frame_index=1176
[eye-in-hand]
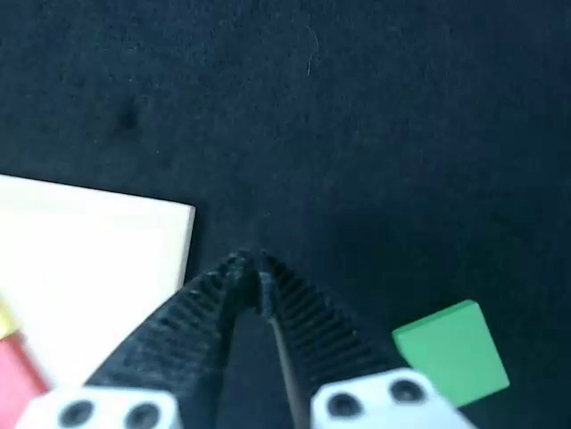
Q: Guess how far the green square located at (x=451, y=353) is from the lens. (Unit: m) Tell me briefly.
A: Maybe 0.160 metres.
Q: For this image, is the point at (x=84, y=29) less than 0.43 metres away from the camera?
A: Yep.
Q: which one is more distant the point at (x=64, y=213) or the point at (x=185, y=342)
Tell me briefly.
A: I think the point at (x=64, y=213).
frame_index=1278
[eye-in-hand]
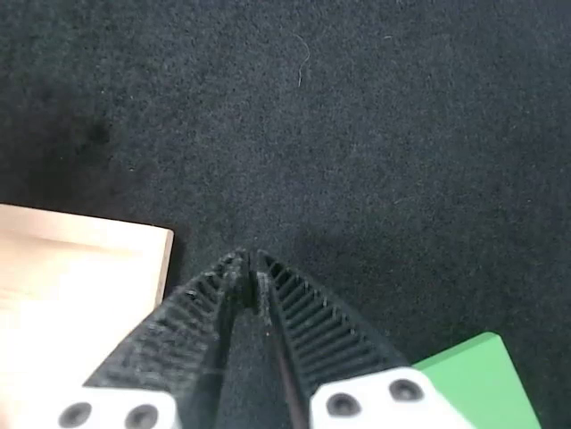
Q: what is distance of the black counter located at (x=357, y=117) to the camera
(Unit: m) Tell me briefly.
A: About 0.161 metres from the camera.
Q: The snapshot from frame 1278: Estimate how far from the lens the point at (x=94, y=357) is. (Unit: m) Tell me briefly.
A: 0.144 metres or so.
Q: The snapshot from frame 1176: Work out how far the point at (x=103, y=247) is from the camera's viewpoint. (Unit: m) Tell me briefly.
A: 0.170 metres.
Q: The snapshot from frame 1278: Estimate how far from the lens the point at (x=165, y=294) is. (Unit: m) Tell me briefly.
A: I'd estimate 0.150 metres.
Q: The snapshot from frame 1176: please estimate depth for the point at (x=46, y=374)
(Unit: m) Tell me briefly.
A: The point at (x=46, y=374) sits about 0.165 metres away.
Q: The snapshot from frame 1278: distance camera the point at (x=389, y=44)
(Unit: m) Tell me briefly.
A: Roughly 0.166 metres.
